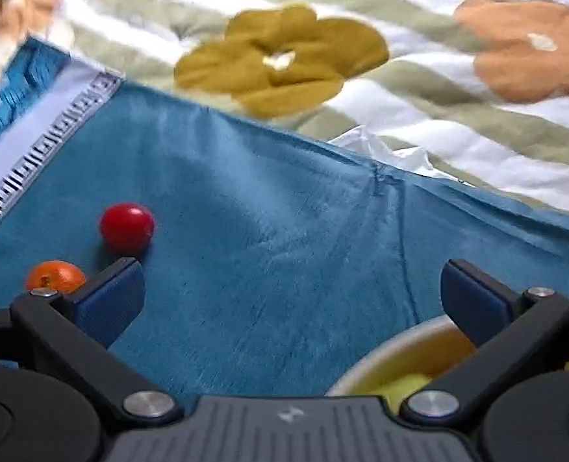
Need depth of point (412, 59) from the camera. Roughly is fine. Answer: about 625mm
Work out how far point (132, 13) is from the camera's viewpoint. Roughly is fine. Answer: about 757mm
Camera-to-point (519, 372) range? Roughly is fine. Answer: about 70mm
Between point (243, 312) and point (334, 134), which is nearer the lens? Answer: point (243, 312)
Point (514, 71) or point (562, 174): which one is nearer the camera? Answer: point (562, 174)
How far is point (243, 312) located from point (412, 59)? Roughly is fine. Answer: about 497mm
